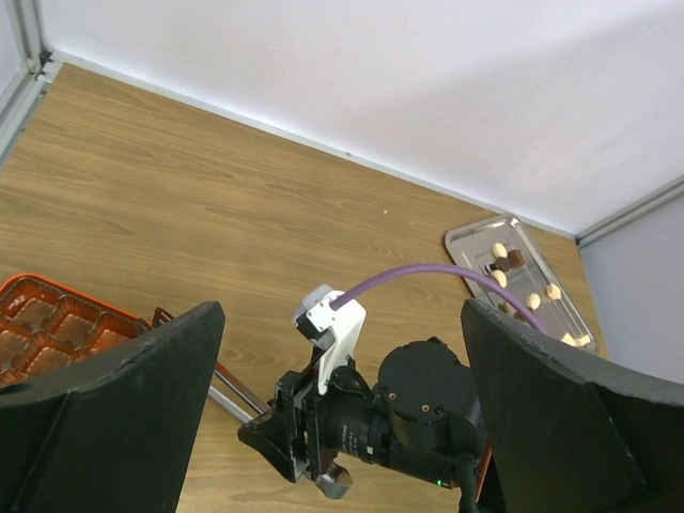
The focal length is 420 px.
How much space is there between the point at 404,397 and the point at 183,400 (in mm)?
183

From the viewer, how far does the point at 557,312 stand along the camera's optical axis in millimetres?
872

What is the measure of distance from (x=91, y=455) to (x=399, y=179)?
811mm

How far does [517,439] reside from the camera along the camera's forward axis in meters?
0.102

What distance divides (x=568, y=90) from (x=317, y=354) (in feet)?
2.109

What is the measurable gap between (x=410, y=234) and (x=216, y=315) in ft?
2.203

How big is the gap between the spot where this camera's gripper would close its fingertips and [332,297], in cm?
17.6

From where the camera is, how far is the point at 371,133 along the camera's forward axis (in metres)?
0.781

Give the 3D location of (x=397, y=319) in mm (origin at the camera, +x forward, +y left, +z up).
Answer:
(688, -84, -97)

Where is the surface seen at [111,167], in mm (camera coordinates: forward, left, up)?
(588, 332, 131)

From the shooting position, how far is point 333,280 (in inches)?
26.28

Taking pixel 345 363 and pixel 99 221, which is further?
pixel 99 221

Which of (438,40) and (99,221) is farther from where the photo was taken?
(438,40)

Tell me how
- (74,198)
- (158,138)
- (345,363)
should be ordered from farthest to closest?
1. (158,138)
2. (74,198)
3. (345,363)

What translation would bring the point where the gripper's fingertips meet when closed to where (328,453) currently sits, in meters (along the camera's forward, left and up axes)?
(0.202, 0.013, -0.146)

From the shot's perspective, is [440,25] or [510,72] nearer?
[440,25]

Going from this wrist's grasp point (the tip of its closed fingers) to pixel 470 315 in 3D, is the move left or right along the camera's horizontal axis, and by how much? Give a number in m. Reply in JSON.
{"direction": "right", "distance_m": 0.044}

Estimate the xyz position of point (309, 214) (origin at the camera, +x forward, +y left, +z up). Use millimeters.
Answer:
(705, 61, 77)

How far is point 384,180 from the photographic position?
2.704 feet

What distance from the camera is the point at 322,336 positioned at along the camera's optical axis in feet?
1.050

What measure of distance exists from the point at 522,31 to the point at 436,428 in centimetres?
59.4

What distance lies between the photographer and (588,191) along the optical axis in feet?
3.037

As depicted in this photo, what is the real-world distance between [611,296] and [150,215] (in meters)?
0.997

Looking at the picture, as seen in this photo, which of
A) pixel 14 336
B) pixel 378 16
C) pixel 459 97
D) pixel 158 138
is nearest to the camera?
pixel 14 336

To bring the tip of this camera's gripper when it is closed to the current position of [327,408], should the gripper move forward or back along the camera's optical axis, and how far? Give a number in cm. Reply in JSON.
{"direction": "forward", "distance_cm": 18.9}

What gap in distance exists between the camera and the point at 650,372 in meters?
0.863

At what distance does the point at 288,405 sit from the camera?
337mm
